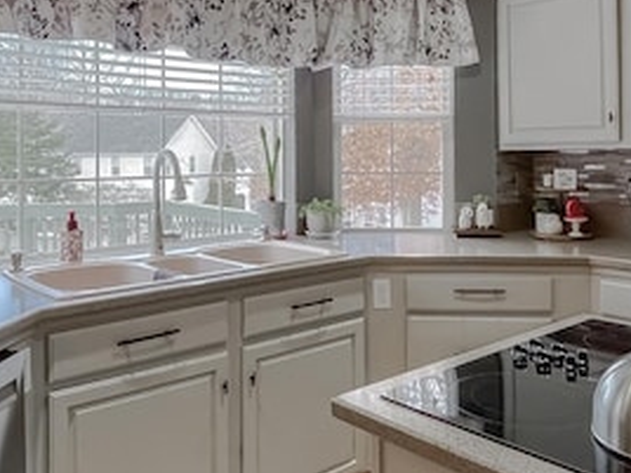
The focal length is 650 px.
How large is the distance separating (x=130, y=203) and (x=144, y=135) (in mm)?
293

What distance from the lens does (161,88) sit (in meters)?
2.75

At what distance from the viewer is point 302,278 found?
2344mm

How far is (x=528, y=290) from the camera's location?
8.18ft

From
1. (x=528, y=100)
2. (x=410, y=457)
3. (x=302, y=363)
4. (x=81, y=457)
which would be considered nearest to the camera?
(x=410, y=457)

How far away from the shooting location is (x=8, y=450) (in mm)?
1662

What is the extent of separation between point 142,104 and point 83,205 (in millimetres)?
482

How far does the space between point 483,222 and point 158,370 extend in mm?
1671

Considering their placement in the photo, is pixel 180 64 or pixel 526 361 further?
pixel 180 64

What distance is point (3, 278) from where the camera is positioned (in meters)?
2.21

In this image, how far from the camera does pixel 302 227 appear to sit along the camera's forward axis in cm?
314

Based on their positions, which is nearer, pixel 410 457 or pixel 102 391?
pixel 410 457

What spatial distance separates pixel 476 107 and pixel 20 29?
6.55 feet

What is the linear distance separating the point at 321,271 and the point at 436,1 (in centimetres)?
146

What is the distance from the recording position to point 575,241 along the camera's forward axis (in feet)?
9.18

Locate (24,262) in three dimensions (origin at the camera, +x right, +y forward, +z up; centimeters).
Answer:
(-105, 241, -8)

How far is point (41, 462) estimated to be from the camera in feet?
6.01

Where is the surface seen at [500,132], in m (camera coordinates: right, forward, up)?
(0.88, 2.99, 0.50)

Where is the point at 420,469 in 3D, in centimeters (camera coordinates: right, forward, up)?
(18, 114, -38)

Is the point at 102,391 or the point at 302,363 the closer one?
the point at 102,391

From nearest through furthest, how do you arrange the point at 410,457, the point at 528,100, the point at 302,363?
the point at 410,457 < the point at 302,363 < the point at 528,100

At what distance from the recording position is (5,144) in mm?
2384

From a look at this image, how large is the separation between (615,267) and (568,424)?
4.89ft
